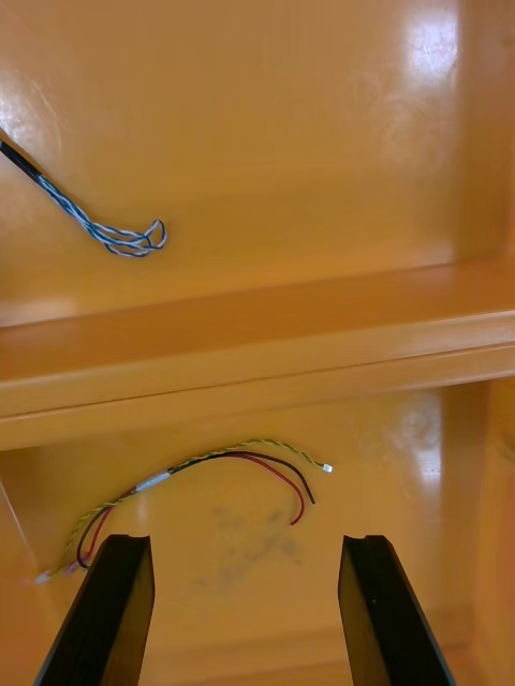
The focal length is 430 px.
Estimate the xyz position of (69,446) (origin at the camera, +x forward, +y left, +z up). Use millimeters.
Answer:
(245, 104, -60)

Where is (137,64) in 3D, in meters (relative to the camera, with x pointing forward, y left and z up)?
(0.179, 0.047, 0.119)

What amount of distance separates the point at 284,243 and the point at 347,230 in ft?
0.104

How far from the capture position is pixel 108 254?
8.17 inches

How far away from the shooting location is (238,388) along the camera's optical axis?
0.550 feet

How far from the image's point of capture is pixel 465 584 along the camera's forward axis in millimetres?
307

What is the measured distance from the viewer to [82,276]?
21.1cm

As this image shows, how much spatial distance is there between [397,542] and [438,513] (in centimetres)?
3.4

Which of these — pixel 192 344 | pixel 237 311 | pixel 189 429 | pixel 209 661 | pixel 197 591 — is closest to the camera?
pixel 192 344

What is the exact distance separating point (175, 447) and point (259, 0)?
22.3 cm

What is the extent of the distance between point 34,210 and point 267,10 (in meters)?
0.135

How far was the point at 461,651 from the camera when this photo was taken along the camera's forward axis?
1.073ft

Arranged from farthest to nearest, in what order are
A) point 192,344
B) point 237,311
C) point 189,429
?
point 189,429, point 237,311, point 192,344

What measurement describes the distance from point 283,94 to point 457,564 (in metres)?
0.321

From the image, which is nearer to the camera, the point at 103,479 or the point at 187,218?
the point at 187,218

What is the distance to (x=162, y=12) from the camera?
0.173 metres

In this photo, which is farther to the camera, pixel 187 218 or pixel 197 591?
pixel 197 591

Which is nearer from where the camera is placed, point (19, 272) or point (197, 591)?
point (19, 272)

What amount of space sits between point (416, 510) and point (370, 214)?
194 mm

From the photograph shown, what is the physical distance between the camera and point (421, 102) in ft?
0.632

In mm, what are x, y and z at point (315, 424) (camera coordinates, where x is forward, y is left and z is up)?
(249, -40, -48)

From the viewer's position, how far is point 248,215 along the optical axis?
0.205m

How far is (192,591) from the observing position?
0.291 metres
